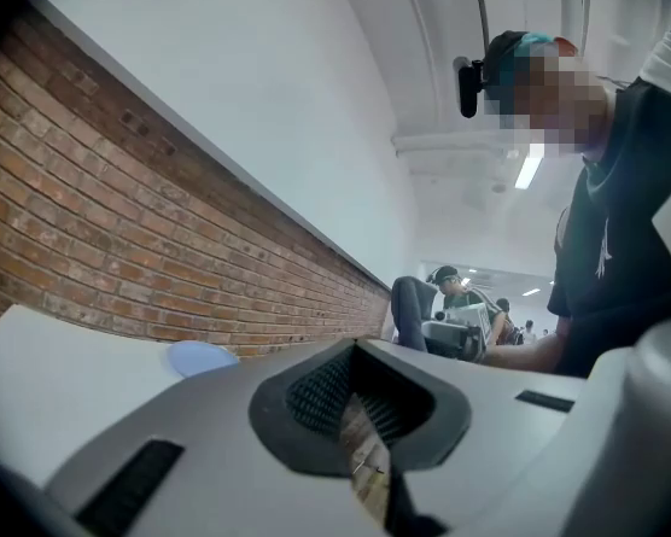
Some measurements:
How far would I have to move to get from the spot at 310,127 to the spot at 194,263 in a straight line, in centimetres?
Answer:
Estimated: 77.2 centimetres.
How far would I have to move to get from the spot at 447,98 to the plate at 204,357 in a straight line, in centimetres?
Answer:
Estimated: 256.8 centimetres.
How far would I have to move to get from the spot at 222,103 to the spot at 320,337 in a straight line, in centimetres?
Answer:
Estimated: 147.3 centimetres.
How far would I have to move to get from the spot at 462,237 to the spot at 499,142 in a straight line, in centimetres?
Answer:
Estimated: 168.5 centimetres.
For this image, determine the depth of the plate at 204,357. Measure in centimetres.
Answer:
That's 56.6 centimetres.
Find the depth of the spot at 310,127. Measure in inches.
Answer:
Depth: 28.2 inches.
